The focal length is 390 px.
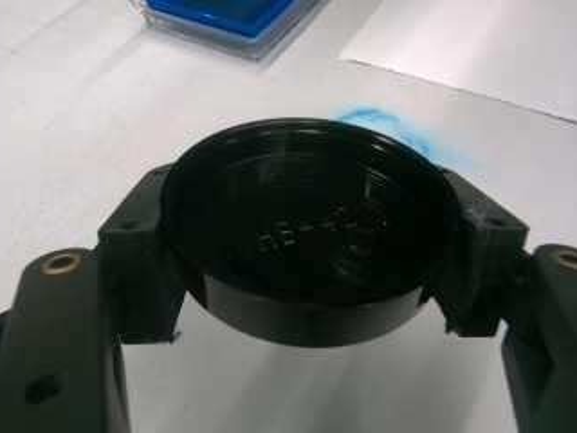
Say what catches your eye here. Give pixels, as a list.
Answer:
- round black cap (305, 237)

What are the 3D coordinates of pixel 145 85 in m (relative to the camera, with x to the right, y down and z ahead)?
(-0.079, -0.072, 0.214)

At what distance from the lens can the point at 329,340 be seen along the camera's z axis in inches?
2.80

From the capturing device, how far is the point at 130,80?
21.8 centimetres

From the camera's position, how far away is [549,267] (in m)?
0.071

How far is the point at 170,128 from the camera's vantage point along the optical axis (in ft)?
0.633

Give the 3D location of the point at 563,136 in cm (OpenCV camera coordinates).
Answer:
(11.5, -3.4, 16.6)

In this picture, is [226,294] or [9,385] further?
[226,294]

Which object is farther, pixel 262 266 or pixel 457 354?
pixel 457 354

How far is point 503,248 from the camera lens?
7.8cm

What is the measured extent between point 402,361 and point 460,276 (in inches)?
2.07

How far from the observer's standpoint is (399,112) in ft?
0.600

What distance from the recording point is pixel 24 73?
23.3 cm

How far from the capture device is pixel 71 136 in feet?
0.649

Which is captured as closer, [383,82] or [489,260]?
[489,260]

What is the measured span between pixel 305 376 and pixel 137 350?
59 mm

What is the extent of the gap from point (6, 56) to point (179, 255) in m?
0.258

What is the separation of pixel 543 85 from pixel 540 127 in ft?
0.089
